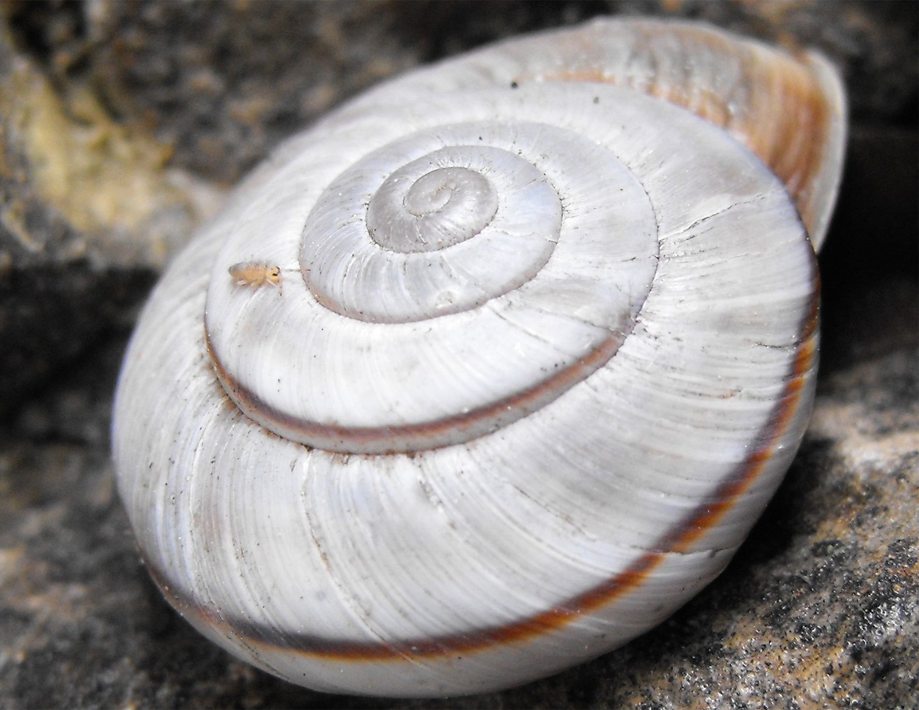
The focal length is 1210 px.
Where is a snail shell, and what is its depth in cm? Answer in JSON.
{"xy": [489, 362], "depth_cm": 3.4}
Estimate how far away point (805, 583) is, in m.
0.039
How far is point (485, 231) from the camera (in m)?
0.036
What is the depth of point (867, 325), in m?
0.050
